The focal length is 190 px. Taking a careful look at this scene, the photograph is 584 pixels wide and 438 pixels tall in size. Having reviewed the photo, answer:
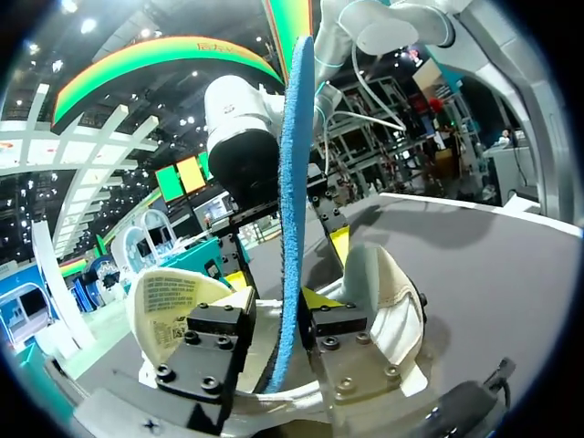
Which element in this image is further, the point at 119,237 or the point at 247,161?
the point at 119,237

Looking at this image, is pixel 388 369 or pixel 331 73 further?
pixel 331 73

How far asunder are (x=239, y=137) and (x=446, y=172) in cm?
362.9

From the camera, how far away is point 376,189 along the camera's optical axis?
2.430 meters

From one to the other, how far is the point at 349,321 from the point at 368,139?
8.124 ft

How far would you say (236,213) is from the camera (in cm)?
20.7

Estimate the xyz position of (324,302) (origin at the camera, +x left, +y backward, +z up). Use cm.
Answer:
(-1.9, -8.9, -4.2)

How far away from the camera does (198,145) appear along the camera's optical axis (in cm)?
631.9

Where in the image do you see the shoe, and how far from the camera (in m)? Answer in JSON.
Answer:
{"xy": [388, 302], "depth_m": 0.094}

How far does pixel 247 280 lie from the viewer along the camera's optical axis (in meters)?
0.169

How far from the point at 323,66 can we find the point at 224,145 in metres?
0.472

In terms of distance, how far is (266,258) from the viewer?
0.653 meters

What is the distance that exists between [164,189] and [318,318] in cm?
725.9

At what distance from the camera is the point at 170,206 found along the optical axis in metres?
6.014

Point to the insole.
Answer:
(292, 174)

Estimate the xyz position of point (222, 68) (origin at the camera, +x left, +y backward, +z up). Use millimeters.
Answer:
(1633, -3659, 3842)

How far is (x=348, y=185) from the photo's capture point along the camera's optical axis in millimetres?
2201

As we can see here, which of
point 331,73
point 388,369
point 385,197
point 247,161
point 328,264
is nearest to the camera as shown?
point 388,369

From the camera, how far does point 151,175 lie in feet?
20.131
